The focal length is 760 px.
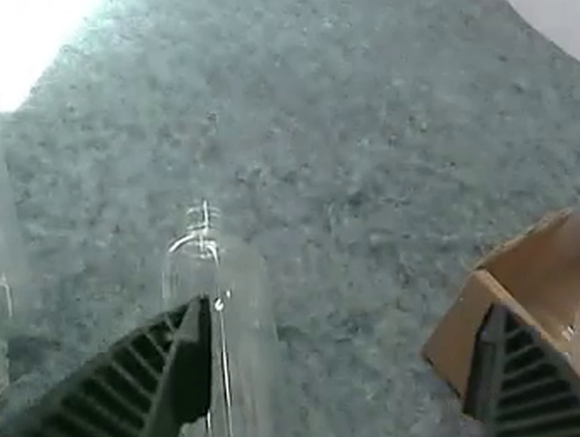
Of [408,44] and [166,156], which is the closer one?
[166,156]

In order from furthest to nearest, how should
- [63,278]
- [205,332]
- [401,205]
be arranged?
[401,205] > [63,278] > [205,332]

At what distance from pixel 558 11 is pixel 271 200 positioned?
0.309 m

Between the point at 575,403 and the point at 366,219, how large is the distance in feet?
0.817

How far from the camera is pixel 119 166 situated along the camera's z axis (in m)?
0.333

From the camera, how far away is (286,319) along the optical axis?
302mm

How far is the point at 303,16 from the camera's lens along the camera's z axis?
1.464 feet

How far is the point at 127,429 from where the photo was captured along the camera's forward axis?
100mm

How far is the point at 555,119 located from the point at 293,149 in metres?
0.167

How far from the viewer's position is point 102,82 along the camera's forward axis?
368 mm

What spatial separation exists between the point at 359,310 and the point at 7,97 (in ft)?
0.611

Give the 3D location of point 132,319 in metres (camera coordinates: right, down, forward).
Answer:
(-0.058, 0.037, 0.286)

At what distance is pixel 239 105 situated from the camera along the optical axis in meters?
0.379

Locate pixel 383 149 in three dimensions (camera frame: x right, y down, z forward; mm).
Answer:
(47, -35, 382)

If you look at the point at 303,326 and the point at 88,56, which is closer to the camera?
the point at 303,326

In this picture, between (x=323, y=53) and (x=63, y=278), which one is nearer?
(x=63, y=278)

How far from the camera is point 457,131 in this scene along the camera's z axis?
40.7cm

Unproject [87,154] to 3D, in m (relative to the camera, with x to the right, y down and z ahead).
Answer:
(-0.089, -0.028, 0.333)

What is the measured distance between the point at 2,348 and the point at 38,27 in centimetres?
19.7

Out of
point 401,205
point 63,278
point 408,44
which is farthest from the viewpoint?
point 408,44

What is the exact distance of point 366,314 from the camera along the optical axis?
31.2 centimetres

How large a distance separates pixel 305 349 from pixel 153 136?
12.5 centimetres

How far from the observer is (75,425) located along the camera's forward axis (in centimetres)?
9.8
